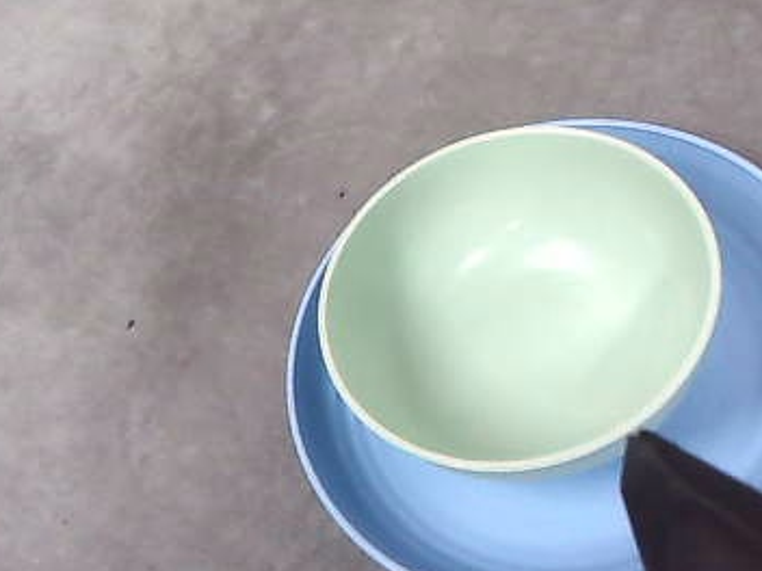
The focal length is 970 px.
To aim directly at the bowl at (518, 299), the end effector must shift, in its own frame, down.
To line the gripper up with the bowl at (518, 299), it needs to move 10.3 cm to the right.
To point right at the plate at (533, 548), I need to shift 9.1 cm to the right and 15.0 cm down.
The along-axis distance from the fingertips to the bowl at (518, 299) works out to 25.6 cm.
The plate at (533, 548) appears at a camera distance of 33.4 cm.
